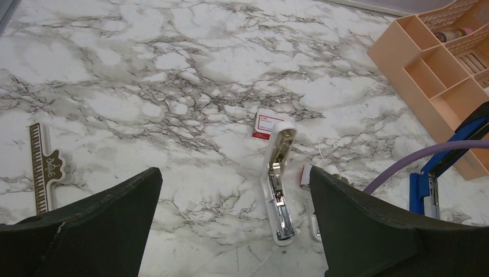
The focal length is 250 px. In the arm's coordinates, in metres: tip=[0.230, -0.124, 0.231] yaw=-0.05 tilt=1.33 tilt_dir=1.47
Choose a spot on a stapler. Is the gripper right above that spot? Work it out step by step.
Stapler: pixel (284, 131)
Spot straight below the gripper: (206, 224)
Offset right in the picture ~ 0.078 m
Offset up in the picture ~ 0.095 m
Picture right, in the arm's axes = (cos(yaw), sin(yaw)) = (cos(-0.05), sin(-0.05)) = (0.999, -0.050)
Picture up, in the arm's axes = (-sin(yaw), cos(yaw)) = (0.050, 0.999)
Move = offset right * picture right + offset up * picture up = 0.078 * (0.999, -0.050) + 0.095 * (0.050, 0.999) = (0.083, 0.091) m
Target = tip + move = (0.230, -0.124) + (0.083, 0.091) = (0.313, -0.033) m
Length of the move = sqrt(0.083**2 + 0.091**2) = 0.123 m
Lined up (within 0.02 m)? 0.123 >= 0.02, so no
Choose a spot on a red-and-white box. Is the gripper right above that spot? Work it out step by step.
Red-and-white box: pixel (265, 120)
Spot straight below the gripper: (206, 224)
Offset right in the picture ~ 0.084 m
Offset up in the picture ~ 0.162 m
Picture right, in the arm's axes = (cos(yaw), sin(yaw)) = (cos(-0.05), sin(-0.05)) = (0.999, -0.050)
Picture up, in the arm's axes = (-sin(yaw), cos(yaw)) = (0.050, 0.999)
Move = offset right * picture right + offset up * picture up = 0.084 * (0.999, -0.050) + 0.162 * (0.050, 0.999) = (0.092, 0.158) m
Target = tip + move = (0.230, -0.124) + (0.092, 0.158) = (0.322, 0.034) m
Length of the move = sqrt(0.092**2 + 0.158**2) = 0.183 m
Lined up (within 0.02 m)? 0.183 >= 0.02, so no
